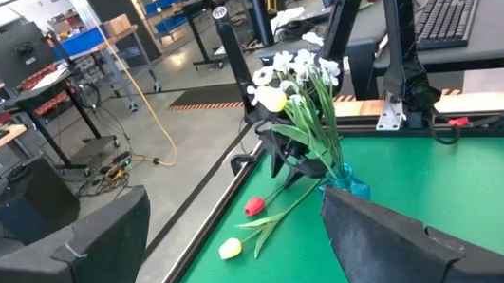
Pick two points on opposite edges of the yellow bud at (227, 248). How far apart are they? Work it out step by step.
Real size ≈ 4.6 cm
Edge pixels: (219, 251), (241, 244)
Size in pixels = sqrt((241 - 219)^2 + (251 - 244)^2) = 23 px
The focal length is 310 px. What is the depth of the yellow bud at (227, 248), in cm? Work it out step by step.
Depth = focal length * real size / size in pixels = 310 * 4.6 / 23 = 62.0 cm
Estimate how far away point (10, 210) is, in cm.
207.3
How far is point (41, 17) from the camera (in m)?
5.41
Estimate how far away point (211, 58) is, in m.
4.75
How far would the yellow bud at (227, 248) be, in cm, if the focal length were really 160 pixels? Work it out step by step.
Depth = focal length * real size / size in pixels = 160 * 4.6 / 23 = 32.0 cm
